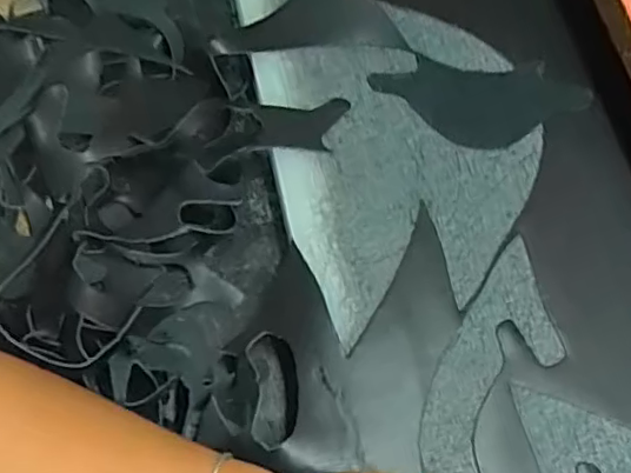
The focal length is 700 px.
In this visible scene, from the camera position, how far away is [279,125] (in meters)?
0.487

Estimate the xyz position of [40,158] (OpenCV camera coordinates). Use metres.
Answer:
(-0.180, -0.051, 0.469)

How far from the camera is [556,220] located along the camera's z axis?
0.474 metres

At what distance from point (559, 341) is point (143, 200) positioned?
28.7 cm

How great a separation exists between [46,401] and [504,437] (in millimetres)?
256

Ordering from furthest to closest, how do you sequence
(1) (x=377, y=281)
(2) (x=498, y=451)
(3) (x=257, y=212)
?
(3) (x=257, y=212) → (1) (x=377, y=281) → (2) (x=498, y=451)

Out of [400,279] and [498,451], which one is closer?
[498,451]

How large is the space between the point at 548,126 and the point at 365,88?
13.3 cm

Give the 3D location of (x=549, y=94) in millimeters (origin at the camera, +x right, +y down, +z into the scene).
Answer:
(169, -102, 503)

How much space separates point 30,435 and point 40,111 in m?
0.229

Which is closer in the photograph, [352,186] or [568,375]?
[568,375]

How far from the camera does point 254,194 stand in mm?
503

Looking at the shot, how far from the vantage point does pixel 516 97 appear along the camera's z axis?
499 millimetres

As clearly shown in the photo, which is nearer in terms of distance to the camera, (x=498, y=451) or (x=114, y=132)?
(x=498, y=451)

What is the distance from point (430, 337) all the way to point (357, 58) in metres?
0.211

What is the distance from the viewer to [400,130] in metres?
0.487

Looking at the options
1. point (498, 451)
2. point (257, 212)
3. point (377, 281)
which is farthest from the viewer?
point (257, 212)

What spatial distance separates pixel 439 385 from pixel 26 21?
0.379 meters

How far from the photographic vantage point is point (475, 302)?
44.0cm

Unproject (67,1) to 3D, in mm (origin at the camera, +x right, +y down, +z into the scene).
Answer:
(-179, -169, 524)

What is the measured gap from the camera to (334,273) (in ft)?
1.459

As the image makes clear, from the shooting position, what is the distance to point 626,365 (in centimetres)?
43.0

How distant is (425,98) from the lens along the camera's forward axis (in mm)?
497
